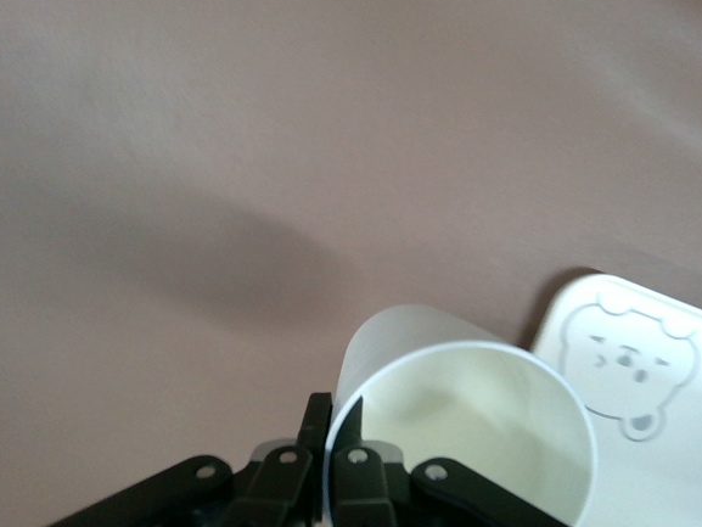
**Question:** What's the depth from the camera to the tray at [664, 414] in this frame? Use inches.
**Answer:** Approximately 12.7 inches

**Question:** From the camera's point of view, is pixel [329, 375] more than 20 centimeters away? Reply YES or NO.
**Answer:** YES

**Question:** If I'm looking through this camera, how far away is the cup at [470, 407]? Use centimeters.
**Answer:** Approximately 19.5 centimeters

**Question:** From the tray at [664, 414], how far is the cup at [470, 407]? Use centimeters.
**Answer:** Approximately 21.8 centimeters

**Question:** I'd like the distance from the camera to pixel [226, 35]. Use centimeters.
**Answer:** Approximately 28.8 centimeters

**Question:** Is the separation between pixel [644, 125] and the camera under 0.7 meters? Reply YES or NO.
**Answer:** YES

